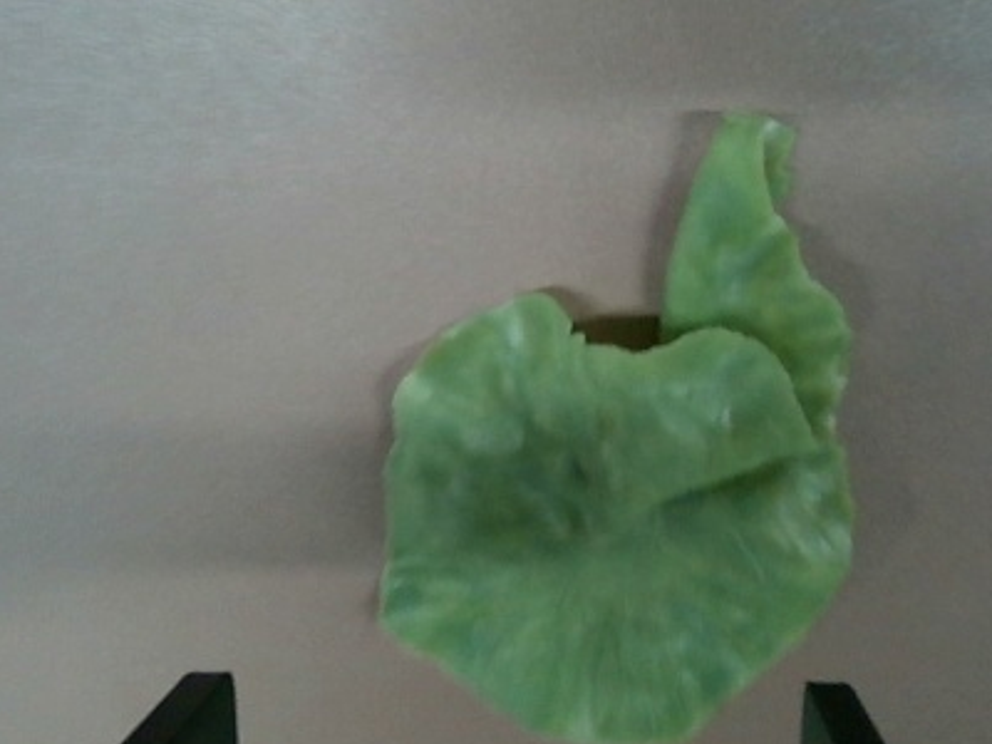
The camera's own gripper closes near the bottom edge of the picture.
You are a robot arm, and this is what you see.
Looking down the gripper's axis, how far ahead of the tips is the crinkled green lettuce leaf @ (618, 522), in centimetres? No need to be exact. 6 cm
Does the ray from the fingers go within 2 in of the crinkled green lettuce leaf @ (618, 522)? yes
